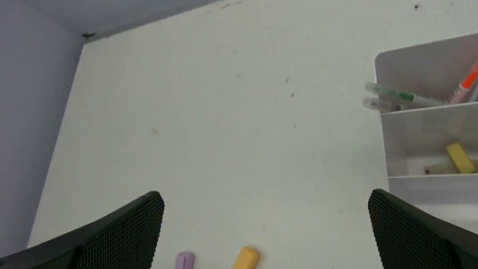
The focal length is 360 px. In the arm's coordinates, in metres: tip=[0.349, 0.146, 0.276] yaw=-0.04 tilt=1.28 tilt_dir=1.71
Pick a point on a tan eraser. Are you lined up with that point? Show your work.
Tan eraser: pixel (461, 157)
Where the gripper would land, going straight down: (397, 242)
Error right in the picture ≈ 0.073 m
Error up in the picture ≈ 0.072 m
Picture right, in the arm's axes = (cos(yaw), sin(yaw)) = (cos(-0.04), sin(-0.04)) = (0.999, -0.040)
Picture up, in the arm's axes = (-sin(yaw), cos(yaw)) = (0.040, 0.999)
Move = error right × picture right + error up × picture up = 0.073 × (0.999, -0.040) + 0.072 × (0.040, 0.999) = (0.076, 0.069) m
Target = tip + move = (0.349, 0.146) + (0.076, 0.069) = (0.425, 0.215) m
Distance to move = √(0.076² + 0.069²) = 0.103 m
Lined up (within 0.02 m)? 0.103 ≥ 0.02, so no
